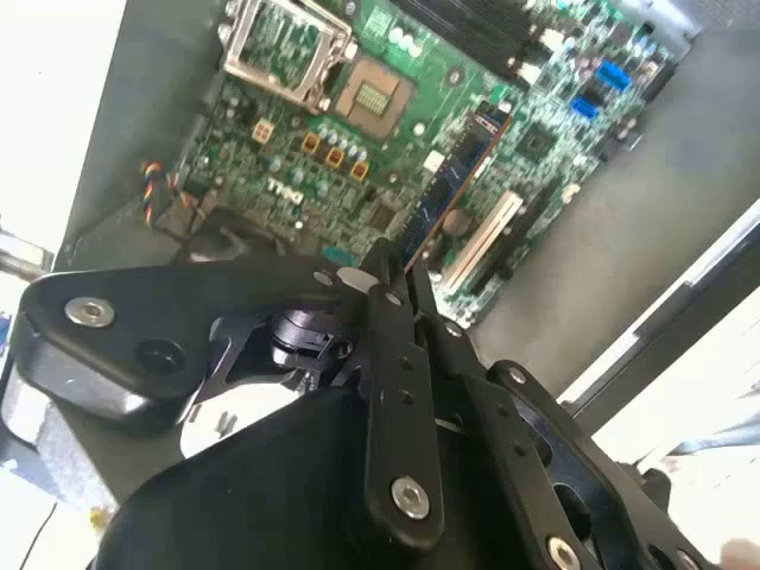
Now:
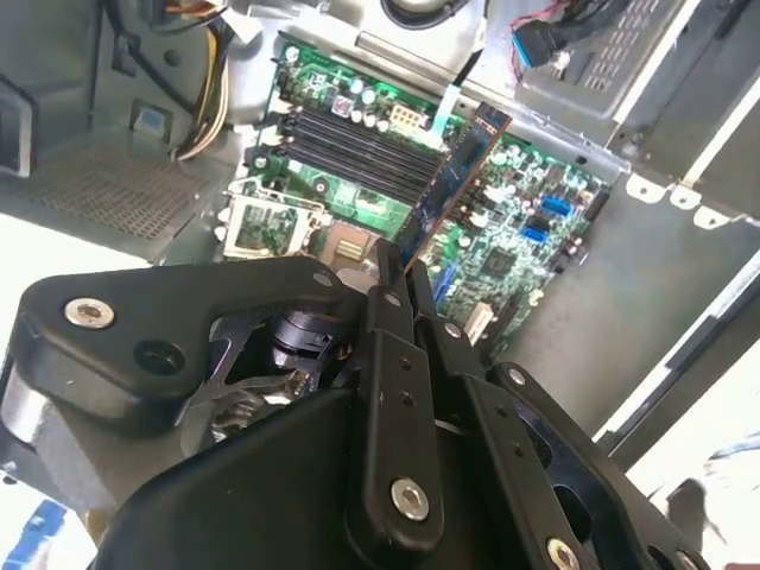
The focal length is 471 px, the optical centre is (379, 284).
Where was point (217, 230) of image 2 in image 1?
[221, 30]
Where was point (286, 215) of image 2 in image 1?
[305, 39]
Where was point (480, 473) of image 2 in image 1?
on the gripper
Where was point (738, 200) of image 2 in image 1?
out of view
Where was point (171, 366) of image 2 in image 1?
on the gripper
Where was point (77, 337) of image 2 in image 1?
on the gripper
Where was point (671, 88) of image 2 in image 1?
out of view
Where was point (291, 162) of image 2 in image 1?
out of view
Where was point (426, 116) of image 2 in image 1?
out of view
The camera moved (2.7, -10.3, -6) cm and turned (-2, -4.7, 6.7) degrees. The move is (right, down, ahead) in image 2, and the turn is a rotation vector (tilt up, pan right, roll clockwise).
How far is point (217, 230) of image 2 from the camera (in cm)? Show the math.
Match in image 1: (221, 30)
Lens distortion: small
Without the rotation = (221, 30) rotated by (2, 4.7, -6.7) degrees = (231, 33)
Shift in y = 33 - 230 = -197 px
Pixels from centre = 33 - 284 = -251 px
Depth = (focal length * move down - pixels from centre * move ahead) / shift = (471 * (-10.3) - (-251) * (-6)) / (-197) = (-4851.3 - 1506) / (-197) = -6357.3 / (-197) = 32.3 cm
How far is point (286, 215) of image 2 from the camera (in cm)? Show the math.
Match in image 1: (305, 39)
Lens distortion: small
Without the rotation = (305, 39) rotated by (2, 4.7, -6.7) degrees = (314, 29)
Shift in y = 29 - 215 = -186 px
Pixels from centre = 29 - 284 = -255 px
Depth = (focal length * move down - pixels from centre * move ahead) / shift = (471 * (-10.3) - (-255) * (-6)) / (-186) = (-4851.3 - 1530) / (-186) = -6381.3 / (-186) = 34.3 cm
